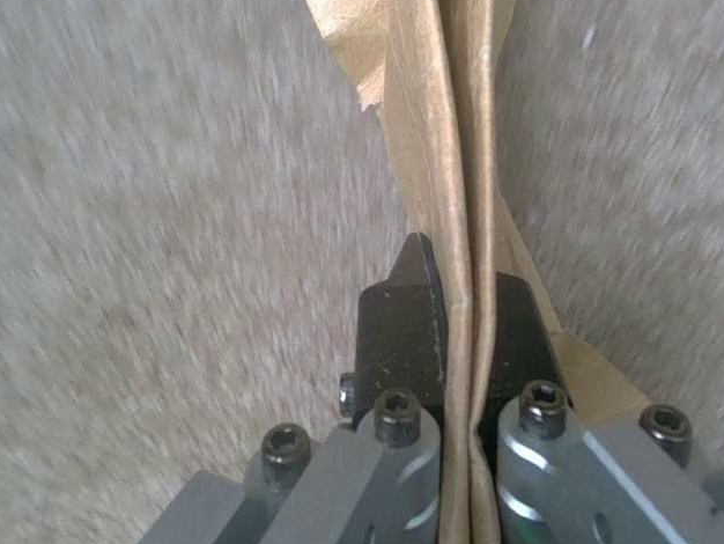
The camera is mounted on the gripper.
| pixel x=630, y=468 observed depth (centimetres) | 7.2 |
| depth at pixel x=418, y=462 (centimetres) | 8.7 |
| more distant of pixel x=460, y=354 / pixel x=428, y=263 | pixel x=428, y=263 |
